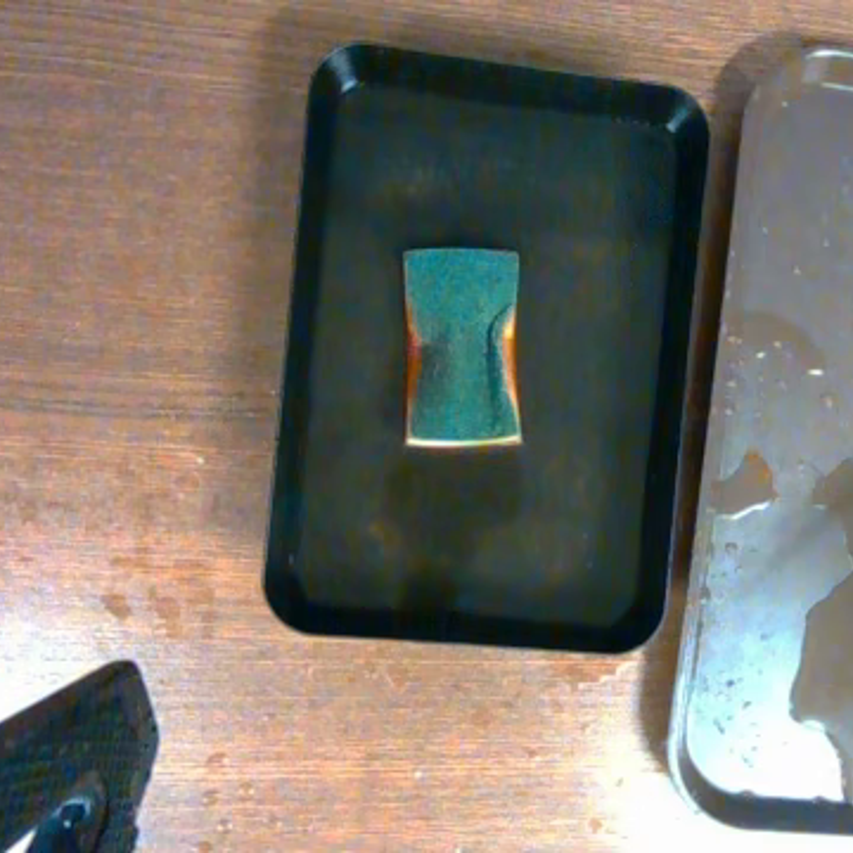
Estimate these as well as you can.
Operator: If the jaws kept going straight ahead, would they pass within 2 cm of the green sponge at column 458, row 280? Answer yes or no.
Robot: No
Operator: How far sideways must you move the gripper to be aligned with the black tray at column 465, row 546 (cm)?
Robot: Left 3.8 cm
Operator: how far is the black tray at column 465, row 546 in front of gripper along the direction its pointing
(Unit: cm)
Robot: 25.8 cm
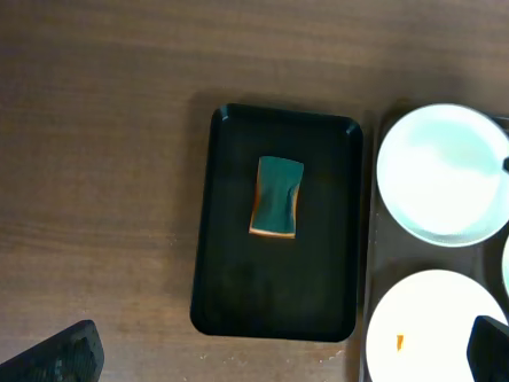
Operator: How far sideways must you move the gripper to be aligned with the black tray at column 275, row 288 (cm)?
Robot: Left 1.6 cm
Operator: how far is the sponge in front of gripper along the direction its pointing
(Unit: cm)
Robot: 35.8 cm
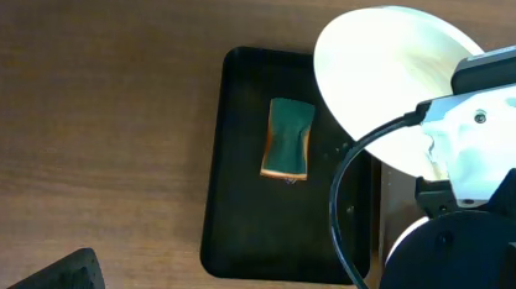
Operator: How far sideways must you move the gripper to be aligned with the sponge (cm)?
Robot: Left 2.5 cm
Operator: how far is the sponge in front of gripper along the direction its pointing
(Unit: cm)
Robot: 34.2 cm
